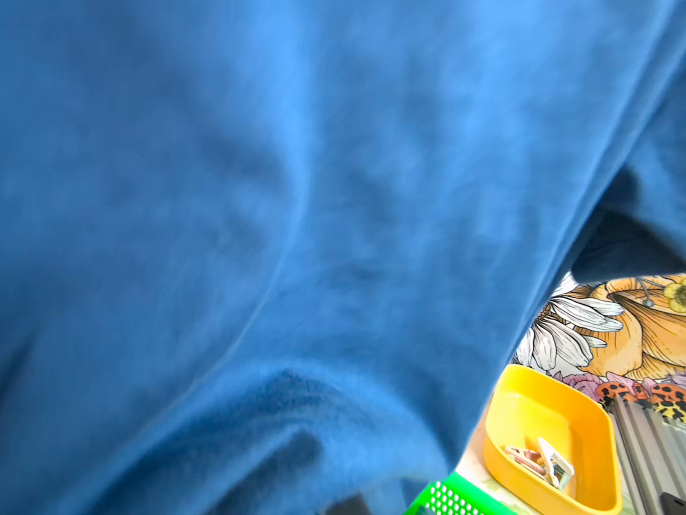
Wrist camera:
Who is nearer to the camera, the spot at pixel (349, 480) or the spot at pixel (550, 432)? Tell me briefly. That would be the spot at pixel (349, 480).
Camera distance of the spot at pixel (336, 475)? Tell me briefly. Somewhere near 7 centimetres.
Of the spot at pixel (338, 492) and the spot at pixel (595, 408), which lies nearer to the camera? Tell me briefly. The nearer one is the spot at pixel (338, 492).
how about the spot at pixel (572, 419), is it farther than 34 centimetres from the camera Yes.
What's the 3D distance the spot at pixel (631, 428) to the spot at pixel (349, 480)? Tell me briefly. The distance is about 84 centimetres.
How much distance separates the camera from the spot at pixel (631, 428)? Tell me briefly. That's 64 centimetres.
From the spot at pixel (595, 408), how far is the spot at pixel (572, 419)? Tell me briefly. I get 5 centimetres.
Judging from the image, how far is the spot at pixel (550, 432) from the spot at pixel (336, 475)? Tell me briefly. Roughly 70 centimetres.
